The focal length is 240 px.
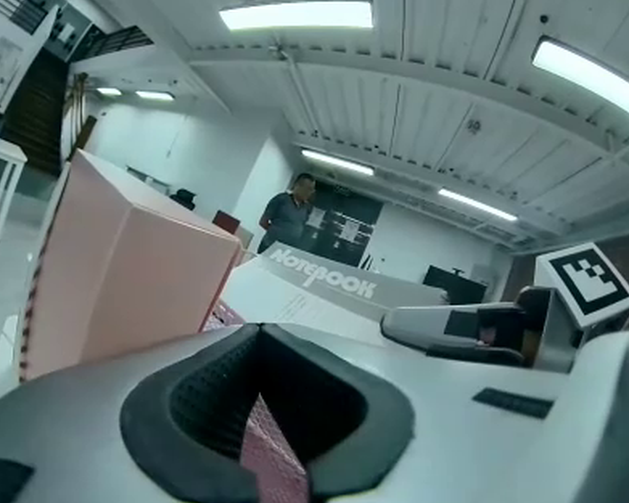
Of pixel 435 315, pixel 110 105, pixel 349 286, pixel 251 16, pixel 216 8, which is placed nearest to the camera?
pixel 435 315

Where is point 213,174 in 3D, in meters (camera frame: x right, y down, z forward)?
(-1.531, -1.167, 3.338)

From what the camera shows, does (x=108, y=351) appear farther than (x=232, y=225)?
No

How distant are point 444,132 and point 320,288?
3.080m

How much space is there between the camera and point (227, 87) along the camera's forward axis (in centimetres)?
298.3

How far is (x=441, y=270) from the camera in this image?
15.122 feet

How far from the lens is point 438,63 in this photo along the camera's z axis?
1.623 metres

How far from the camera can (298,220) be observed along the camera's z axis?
2458 millimetres

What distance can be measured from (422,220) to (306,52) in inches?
145.55

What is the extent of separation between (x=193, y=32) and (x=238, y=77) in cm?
88.3

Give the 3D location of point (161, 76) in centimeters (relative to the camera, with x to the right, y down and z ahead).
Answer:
(-252.1, -297.8, 289.2)

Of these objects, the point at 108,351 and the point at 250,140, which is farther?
the point at 250,140

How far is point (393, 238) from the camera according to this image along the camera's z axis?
4.684 metres

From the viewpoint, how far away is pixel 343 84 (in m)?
2.323

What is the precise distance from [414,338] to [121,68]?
5285 mm

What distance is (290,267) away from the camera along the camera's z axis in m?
0.269

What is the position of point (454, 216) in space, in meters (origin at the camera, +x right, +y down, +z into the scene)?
(2.652, -0.580, 4.431)

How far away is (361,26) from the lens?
1136 millimetres

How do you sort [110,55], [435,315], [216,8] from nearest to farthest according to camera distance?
[435,315] < [216,8] < [110,55]

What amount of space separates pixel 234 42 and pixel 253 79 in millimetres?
663

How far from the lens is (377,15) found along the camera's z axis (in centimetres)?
133.3

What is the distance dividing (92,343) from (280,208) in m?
2.352

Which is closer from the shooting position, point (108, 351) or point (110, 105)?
point (108, 351)
